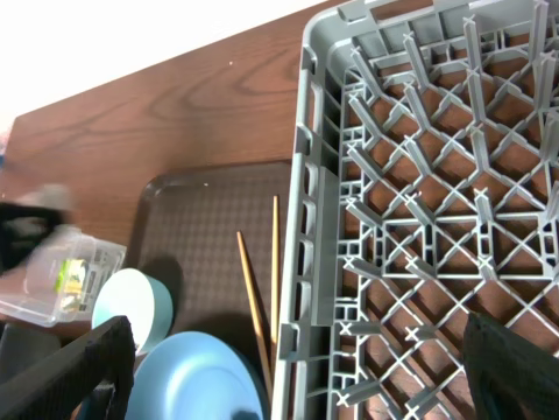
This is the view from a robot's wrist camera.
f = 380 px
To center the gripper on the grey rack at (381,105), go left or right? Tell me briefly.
Right for the grey rack at (381,105).
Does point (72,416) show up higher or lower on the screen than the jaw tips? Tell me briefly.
Point (72,416) is lower in the picture.
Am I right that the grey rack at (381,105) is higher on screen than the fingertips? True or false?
True.
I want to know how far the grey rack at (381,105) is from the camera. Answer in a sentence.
I'd estimate 44.1 centimetres.
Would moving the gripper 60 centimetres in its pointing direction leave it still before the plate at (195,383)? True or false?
false
